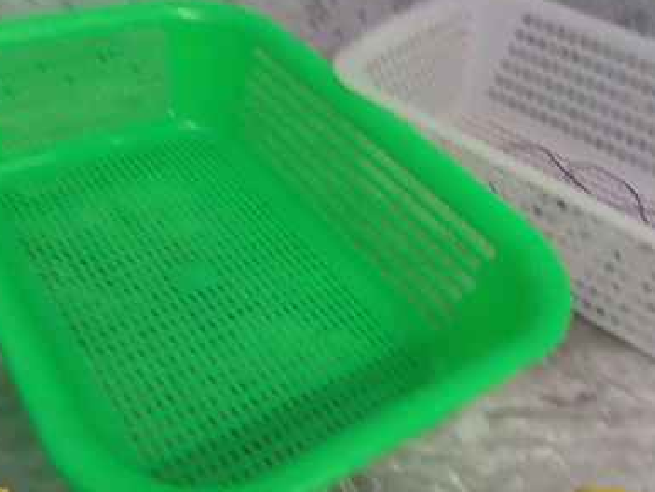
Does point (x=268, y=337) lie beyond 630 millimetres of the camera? Nope
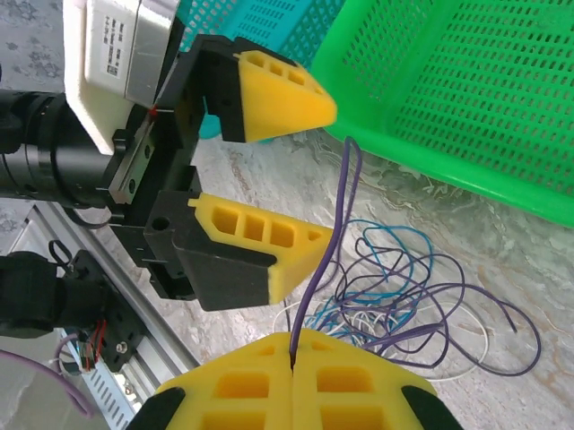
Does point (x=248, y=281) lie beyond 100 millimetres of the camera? Yep
